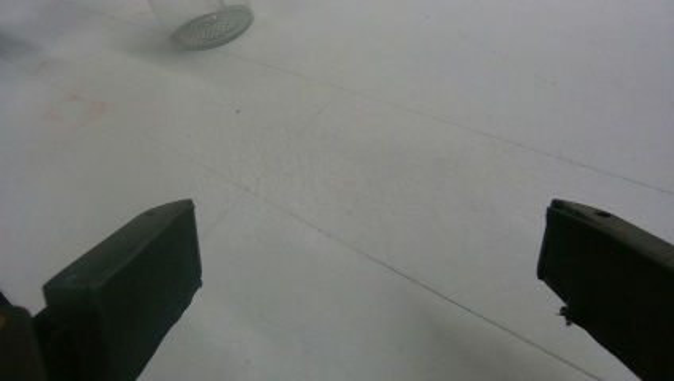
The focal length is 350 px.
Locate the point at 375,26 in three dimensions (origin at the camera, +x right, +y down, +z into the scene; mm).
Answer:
(30, -125, 263)

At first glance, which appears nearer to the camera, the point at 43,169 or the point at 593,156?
the point at 593,156

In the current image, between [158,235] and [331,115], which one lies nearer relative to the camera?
[158,235]

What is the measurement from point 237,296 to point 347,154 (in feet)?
0.300

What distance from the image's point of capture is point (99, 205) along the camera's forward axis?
19.5 centimetres

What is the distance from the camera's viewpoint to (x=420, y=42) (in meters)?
0.243

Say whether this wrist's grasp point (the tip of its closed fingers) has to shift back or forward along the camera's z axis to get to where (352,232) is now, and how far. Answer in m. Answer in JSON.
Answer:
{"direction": "forward", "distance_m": 0.050}

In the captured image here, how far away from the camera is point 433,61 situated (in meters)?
0.228

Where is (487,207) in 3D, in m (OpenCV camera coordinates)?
(0.070, 0.008, 0.160)

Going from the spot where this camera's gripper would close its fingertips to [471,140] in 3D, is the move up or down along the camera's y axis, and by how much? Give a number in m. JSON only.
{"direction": "up", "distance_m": 0.033}

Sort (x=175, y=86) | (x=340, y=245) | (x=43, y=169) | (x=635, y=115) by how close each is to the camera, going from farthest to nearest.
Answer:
(x=175, y=86) → (x=43, y=169) → (x=635, y=115) → (x=340, y=245)

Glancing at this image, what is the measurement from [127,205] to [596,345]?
22.6 cm

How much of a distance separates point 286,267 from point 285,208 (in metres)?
0.032

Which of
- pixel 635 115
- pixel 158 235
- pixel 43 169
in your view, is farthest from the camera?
pixel 43 169

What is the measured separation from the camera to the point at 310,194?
0.586 feet

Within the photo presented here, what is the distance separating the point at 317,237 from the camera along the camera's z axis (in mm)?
163

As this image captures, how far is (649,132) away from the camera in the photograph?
17.2 cm

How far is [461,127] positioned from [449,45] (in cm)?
8.0

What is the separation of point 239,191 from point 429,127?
4.37 inches

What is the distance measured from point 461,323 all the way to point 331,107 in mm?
142

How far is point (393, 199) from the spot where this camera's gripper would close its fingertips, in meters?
0.061

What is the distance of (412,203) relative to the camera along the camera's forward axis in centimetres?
16.7

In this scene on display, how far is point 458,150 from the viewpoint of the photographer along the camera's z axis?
18.2 centimetres

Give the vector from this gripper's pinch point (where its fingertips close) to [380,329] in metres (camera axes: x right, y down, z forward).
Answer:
(0.009, 0.048, 0.024)

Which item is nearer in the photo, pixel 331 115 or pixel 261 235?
pixel 261 235

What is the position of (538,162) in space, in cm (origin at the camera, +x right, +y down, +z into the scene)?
(10.0, -1.4, 17.1)

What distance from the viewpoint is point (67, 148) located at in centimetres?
22.9
